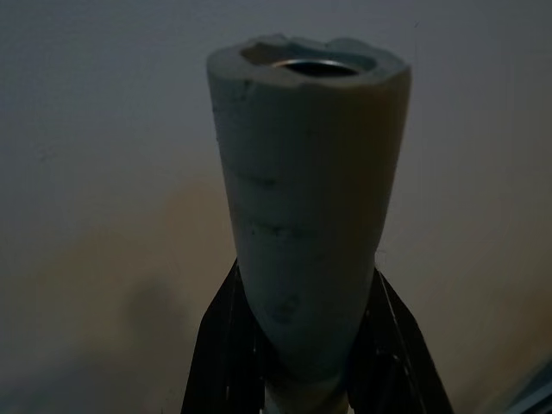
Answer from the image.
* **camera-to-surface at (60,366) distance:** 0.187 m
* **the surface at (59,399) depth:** 0.197 m
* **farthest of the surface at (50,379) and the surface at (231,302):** the surface at (50,379)
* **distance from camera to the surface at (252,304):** 0.067 m
